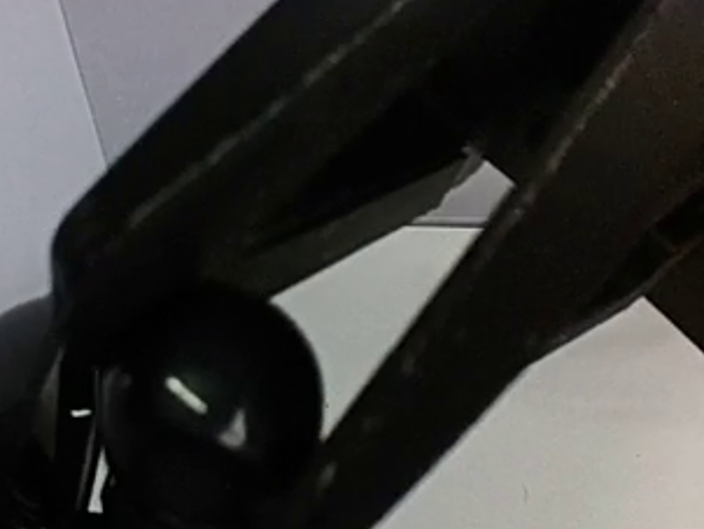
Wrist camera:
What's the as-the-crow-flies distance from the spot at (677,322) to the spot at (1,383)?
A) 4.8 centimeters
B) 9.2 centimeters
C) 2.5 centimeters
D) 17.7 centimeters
B

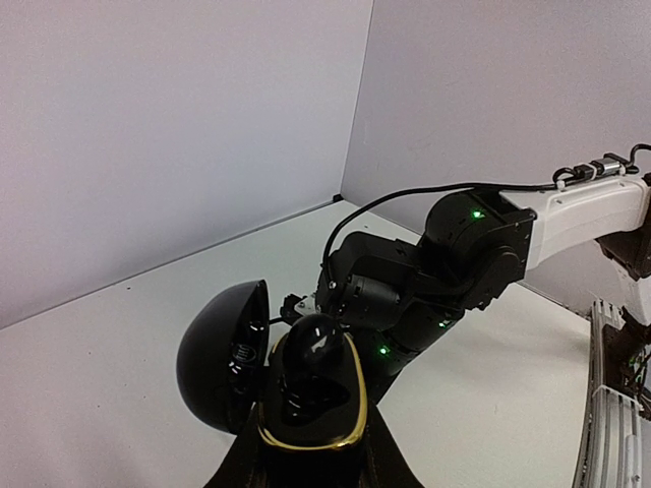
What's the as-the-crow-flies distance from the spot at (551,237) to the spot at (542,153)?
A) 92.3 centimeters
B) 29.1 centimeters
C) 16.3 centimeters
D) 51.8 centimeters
D

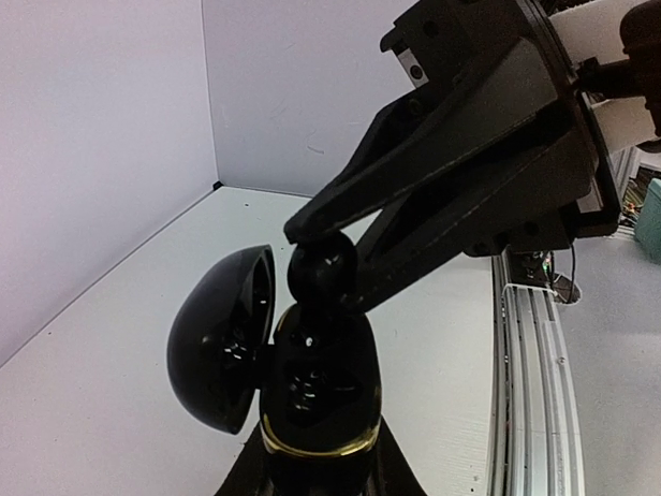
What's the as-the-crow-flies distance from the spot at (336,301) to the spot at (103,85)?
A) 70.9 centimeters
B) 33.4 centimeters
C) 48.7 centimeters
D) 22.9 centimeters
A

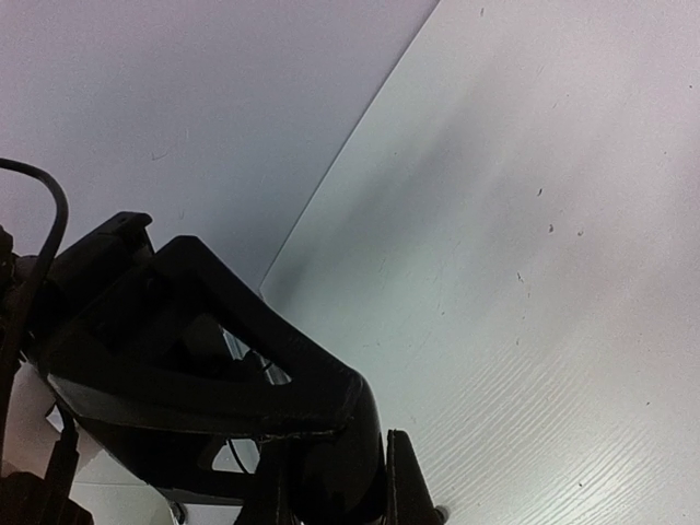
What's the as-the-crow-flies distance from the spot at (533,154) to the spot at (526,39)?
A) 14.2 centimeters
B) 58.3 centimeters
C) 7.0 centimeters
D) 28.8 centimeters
A

